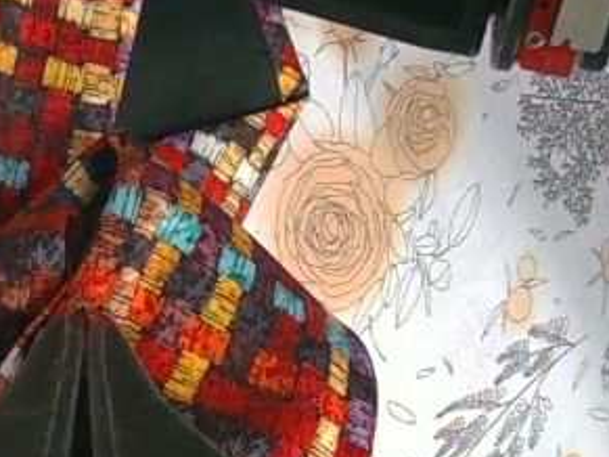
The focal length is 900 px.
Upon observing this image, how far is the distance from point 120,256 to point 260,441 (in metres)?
0.04

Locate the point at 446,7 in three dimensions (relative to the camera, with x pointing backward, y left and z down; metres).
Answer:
(-0.153, -0.022, -0.036)

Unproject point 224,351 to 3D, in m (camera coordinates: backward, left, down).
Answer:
(-0.157, 0.014, 0.021)

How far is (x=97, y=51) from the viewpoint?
0.563 ft

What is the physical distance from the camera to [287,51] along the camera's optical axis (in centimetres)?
20.9

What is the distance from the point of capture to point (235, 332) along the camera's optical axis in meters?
0.16

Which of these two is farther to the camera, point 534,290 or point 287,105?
point 534,290

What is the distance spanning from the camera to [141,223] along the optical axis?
0.15 meters

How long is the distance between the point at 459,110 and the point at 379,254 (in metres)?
0.05

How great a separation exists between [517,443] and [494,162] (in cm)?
8.5

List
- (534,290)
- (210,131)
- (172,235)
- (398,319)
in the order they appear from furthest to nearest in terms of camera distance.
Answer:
(534,290), (398,319), (210,131), (172,235)

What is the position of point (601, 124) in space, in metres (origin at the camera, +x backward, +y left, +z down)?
(-0.312, -0.091, -0.033)

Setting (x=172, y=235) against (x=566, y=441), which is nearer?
(x=172, y=235)

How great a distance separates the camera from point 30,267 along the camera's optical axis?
0.14 meters

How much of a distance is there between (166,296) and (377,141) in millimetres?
109

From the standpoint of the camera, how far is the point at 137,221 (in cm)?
15.3

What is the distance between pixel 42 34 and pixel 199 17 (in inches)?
1.57

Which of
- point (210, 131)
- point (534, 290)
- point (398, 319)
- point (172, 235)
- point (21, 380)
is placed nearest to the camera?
point (21, 380)

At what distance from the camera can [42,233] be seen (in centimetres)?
14.6

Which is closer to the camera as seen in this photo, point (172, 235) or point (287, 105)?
point (172, 235)

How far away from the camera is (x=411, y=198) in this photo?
0.26 metres

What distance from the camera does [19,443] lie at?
88 millimetres

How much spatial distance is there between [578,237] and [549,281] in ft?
0.06
